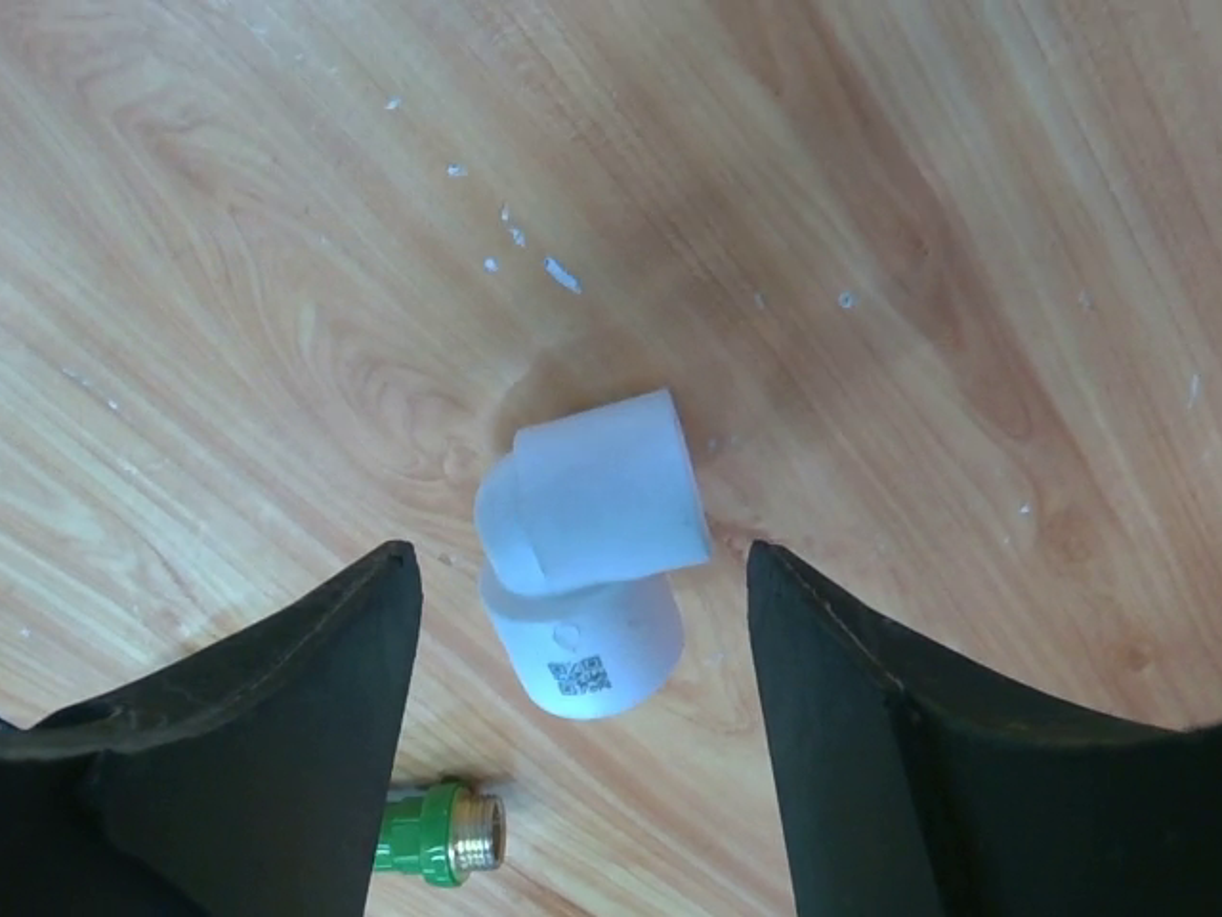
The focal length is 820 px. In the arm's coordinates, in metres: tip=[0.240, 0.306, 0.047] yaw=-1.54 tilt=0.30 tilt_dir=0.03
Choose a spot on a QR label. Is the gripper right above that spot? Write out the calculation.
QR label: at (581, 677)
Spot straight below the gripper: (549, 552)
Offset right in the image ≈ 0.006 m
Offset up in the image ≈ -0.027 m
Image right, in the arm's axes = (cos(yaw), sin(yaw)) = (cos(-1.54), sin(-1.54)) = (0.031, -1.000)
Image up, in the arm's axes = (-sin(yaw), cos(yaw)) = (1.000, 0.031)
Move = offset right × image right + offset up × image up = 0.006 × (0.031, -1.000) + (-0.027) × (1.000, 0.031) = (-0.027, -0.007) m
Target = tip + move = (0.240, 0.306) + (-0.027, -0.007) = (0.213, 0.299) m
Distance to move = √((-0.027)² + (-0.007)²) = 0.028 m
Lined up (within 0.02 m)? 0.028 ≥ 0.02, so no
